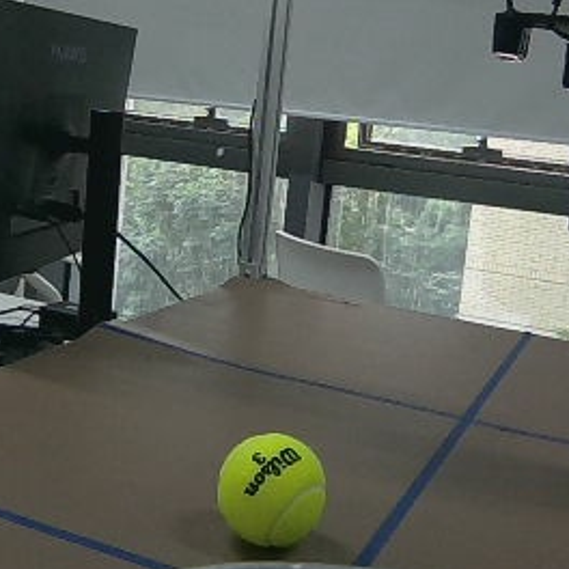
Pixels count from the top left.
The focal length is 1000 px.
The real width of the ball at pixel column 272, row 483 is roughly 6.6 centimetres.
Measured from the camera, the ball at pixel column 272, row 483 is 60.6 centimetres away.
